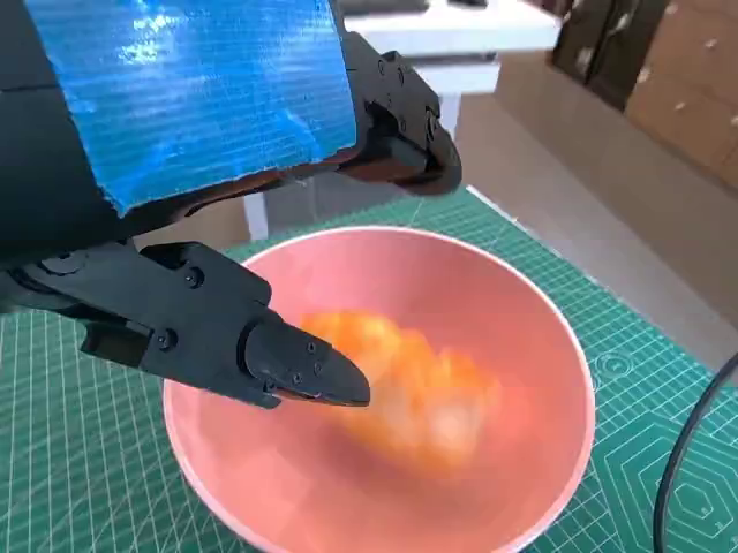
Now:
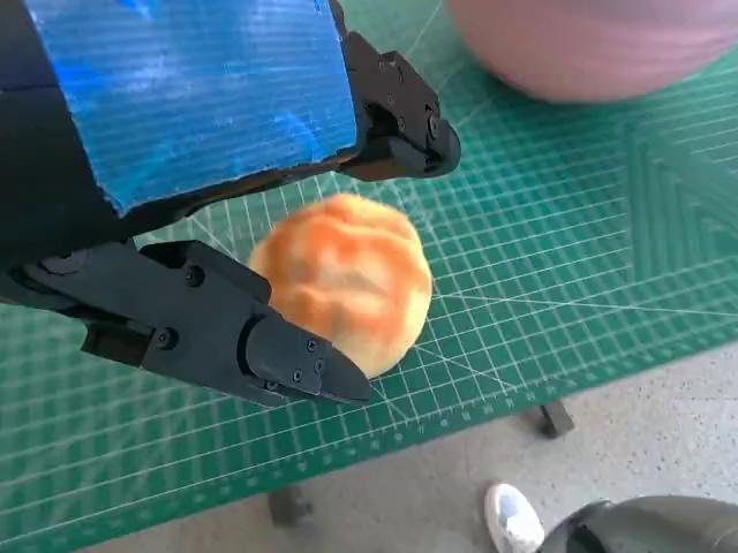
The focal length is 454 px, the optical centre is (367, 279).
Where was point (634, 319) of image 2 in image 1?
out of view
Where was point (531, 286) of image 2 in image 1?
out of view
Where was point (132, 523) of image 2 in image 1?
out of view
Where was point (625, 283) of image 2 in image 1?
out of view
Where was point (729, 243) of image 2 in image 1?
out of view
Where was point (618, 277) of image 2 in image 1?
out of view
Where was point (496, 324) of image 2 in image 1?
out of view
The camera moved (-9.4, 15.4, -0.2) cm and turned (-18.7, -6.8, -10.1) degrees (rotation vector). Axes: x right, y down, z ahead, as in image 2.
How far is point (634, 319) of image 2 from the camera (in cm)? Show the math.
Same point in image 1: out of view, so can't triangulate
Estimated depth ~ 20.5 cm
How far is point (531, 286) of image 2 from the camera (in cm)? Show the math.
Same point in image 1: out of view, so can't triangulate
Estimated depth ~ 21.1 cm
